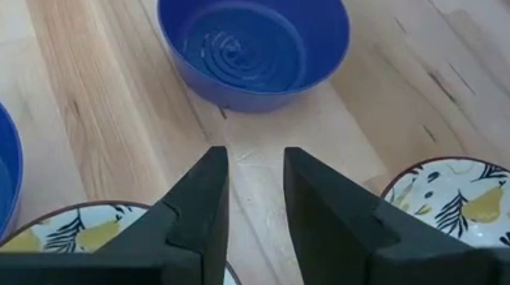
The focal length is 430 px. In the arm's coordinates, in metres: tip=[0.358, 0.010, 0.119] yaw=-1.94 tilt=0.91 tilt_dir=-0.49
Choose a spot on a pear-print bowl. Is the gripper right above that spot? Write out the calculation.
Pear-print bowl: at (462, 194)
Going straight down, the gripper lands at: (200, 251)
Error right in the picture ≈ 0.134 m
Error up in the picture ≈ 0.026 m
Picture right, in the arm's axes = (cos(yaw), sin(yaw)) = (cos(-1.94), sin(-1.94)) = (-0.361, -0.933)
Picture up, in the arm's axes = (-sin(yaw), cos(yaw)) = (0.933, -0.361)
Move = error right * picture right + error up * picture up = 0.134 * (-0.361, -0.933) + 0.026 * (0.933, -0.361) = (-0.024, -0.134) m
New position = tip + move = (0.358, 0.010) + (-0.024, -0.134) = (0.334, -0.124) m
Distance to move = sqrt((-0.024)^2 + (-0.134)^2) = 0.136 m
Lined up (within 0.02 m)? 0.136 >= 0.02, so no
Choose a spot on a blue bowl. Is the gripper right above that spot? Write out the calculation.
Blue bowl: at (253, 14)
Going straight down, the gripper lands at: (200, 251)
Error right in the picture ≈ 0.035 m
Error up in the picture ≈ 0.164 m
Picture right, in the arm's axes = (cos(yaw), sin(yaw)) = (cos(-1.94), sin(-1.94)) = (-0.361, -0.933)
Picture up, in the arm's axes = (-sin(yaw), cos(yaw)) = (0.933, -0.361)
Move = error right * picture right + error up * picture up = 0.035 * (-0.361, -0.933) + 0.164 * (0.933, -0.361) = (0.140, -0.092) m
New position = tip + move = (0.358, 0.010) + (0.140, -0.092) = (0.498, -0.082) m
Distance to move = sqrt(0.140^2 + (-0.092)^2) = 0.168 m
Lined up (within 0.02 m)? 0.168 >= 0.02, so no
